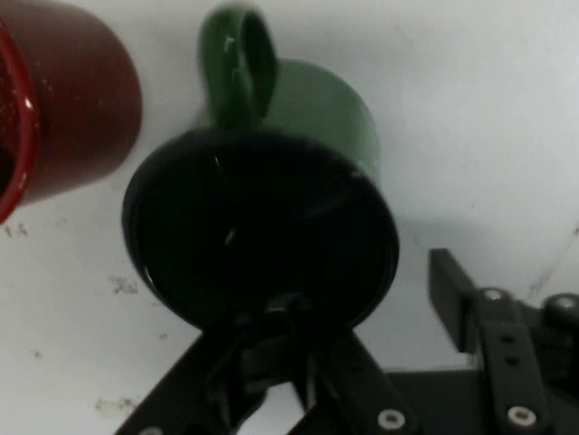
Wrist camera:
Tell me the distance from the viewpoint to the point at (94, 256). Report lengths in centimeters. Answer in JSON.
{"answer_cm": 27.8}
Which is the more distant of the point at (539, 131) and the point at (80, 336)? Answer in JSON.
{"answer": "point at (80, 336)"}
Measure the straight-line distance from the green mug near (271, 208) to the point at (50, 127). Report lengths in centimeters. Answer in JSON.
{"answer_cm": 9.3}
